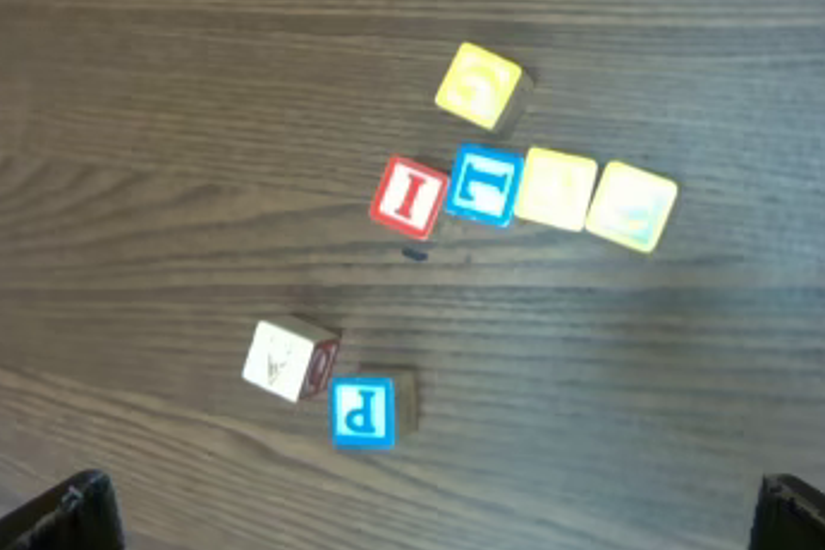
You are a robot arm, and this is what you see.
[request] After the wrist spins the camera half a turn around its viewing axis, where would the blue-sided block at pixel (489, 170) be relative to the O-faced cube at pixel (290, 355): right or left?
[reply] Left.
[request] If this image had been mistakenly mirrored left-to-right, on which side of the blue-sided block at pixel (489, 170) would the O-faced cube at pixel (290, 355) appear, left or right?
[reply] Right.
